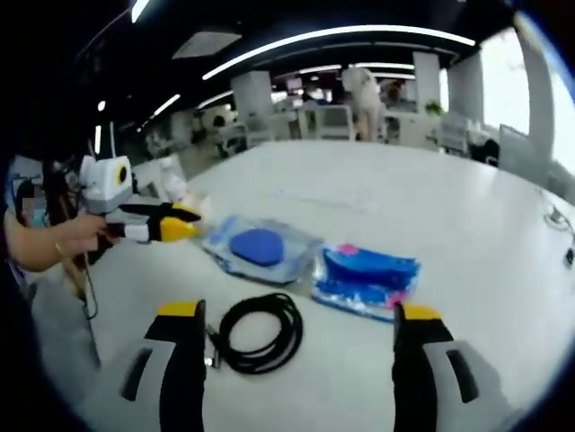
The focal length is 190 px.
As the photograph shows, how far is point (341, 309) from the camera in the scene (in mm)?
214

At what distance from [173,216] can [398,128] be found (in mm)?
3085

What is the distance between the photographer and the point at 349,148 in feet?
2.54

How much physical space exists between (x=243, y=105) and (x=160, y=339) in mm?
5925

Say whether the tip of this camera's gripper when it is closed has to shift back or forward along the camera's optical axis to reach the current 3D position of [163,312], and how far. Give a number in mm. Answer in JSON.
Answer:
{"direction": "back", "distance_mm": 52}

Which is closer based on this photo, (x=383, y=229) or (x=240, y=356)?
(x=240, y=356)

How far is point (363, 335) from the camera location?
0.18m

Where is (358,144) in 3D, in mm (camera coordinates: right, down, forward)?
(293, -353, 818)

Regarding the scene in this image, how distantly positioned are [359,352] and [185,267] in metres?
0.32

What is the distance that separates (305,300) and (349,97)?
8.413 feet

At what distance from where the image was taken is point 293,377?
15.0 centimetres

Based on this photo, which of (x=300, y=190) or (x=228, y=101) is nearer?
(x=300, y=190)

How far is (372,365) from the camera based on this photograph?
14.6 centimetres

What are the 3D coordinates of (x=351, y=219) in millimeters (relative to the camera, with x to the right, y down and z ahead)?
(107, -1, 362)

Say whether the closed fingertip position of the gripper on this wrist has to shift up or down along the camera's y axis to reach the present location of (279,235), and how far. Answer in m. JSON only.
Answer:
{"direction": "up", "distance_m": 0.028}

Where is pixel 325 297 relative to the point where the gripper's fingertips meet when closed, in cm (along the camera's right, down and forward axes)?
(2.6, 4.4, 9.9)

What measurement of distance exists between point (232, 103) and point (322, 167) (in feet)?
18.43

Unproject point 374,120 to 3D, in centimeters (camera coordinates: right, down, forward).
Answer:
(101.0, -129.4, 210.1)

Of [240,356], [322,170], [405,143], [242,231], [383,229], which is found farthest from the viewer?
[405,143]

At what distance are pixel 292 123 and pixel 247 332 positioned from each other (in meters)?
3.83

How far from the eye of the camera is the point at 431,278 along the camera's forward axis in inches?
8.55

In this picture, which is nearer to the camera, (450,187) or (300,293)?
(300,293)

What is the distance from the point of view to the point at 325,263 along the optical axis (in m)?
0.24

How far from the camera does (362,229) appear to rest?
1.092 ft

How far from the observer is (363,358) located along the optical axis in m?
0.16

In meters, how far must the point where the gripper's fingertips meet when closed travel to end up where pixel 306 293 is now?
0.12

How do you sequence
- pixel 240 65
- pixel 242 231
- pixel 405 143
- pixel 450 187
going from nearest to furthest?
pixel 242 231, pixel 450 187, pixel 405 143, pixel 240 65
